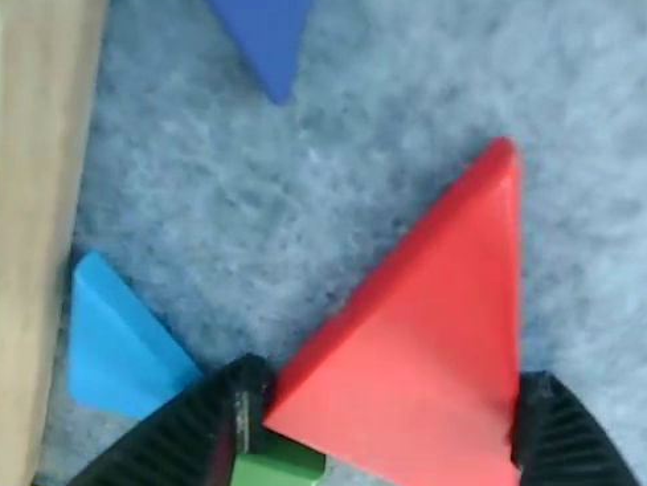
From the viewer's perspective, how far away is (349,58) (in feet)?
0.27

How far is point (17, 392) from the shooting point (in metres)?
0.11

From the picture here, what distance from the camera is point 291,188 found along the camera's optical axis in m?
0.10

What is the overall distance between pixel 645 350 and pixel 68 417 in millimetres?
117

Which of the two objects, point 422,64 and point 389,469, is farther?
point 389,469

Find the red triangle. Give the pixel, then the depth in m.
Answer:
[421, 331], 0.097 m

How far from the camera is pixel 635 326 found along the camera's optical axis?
0.352 ft

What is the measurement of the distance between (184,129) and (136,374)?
0.153 feet

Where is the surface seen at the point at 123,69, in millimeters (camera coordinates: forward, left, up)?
(86, 29, 25)

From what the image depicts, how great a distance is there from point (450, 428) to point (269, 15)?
3.06 inches

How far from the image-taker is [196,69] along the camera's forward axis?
0.280ft

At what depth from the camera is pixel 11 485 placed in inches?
4.99

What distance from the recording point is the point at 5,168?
0.276ft

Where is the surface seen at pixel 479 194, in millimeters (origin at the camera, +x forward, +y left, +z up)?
(83, -21, 7)

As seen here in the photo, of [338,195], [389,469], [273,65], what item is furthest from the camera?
[389,469]

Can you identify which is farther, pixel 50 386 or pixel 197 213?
pixel 50 386

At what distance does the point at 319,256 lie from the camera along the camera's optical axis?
0.333 feet

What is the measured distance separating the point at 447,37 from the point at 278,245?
42 millimetres
